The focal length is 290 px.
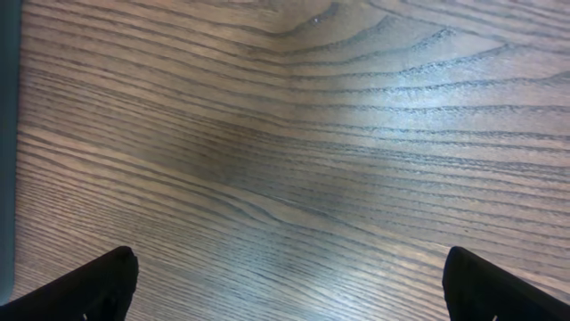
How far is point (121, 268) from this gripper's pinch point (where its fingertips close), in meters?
0.05

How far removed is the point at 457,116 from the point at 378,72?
0.05 metres

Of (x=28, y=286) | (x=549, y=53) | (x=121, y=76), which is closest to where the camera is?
(x=549, y=53)

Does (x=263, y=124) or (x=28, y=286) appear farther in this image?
(x=28, y=286)

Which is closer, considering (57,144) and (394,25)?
(394,25)

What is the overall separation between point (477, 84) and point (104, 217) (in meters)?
0.26

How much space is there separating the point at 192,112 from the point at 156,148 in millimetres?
36

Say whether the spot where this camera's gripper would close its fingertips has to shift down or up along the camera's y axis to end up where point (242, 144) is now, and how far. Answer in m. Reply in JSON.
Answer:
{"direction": "up", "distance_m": 0.045}

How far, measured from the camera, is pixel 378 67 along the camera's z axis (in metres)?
0.17

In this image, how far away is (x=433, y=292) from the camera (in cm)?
18.7

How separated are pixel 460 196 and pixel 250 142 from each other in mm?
133

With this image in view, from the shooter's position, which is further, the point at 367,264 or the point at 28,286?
the point at 28,286

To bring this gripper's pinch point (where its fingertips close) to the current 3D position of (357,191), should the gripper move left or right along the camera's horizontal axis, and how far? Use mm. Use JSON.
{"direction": "right", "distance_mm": 45}

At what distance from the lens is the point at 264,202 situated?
0.19 m

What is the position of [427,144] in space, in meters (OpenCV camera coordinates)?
(0.083, -0.010, 0.171)

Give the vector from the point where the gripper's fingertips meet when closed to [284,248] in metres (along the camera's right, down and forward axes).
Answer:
(-0.001, 0.025, 0.099)

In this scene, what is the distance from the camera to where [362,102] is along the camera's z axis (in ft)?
0.56

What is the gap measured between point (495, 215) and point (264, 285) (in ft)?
0.51

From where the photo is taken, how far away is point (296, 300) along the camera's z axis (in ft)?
0.66

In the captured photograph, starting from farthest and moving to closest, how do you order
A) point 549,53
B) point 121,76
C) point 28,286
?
point 28,286, point 121,76, point 549,53

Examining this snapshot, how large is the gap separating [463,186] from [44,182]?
0.937 feet

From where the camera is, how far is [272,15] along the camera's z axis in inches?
6.63

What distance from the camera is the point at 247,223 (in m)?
0.19

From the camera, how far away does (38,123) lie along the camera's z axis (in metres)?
0.20

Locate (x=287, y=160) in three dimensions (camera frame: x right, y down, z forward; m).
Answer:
(0.000, -0.001, 0.183)

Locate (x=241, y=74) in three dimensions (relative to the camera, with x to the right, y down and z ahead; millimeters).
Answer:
(-28, -53, 177)

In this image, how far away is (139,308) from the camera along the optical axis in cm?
21.9
